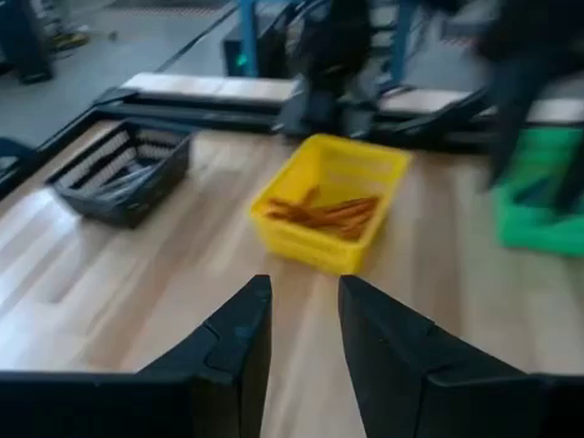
Aligning the TCP with the yellow tray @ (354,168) requires a shift to the right.
The forward distance from the fingertips along the gripper's pointing direction to the yellow tray is 34.4 centimeters.
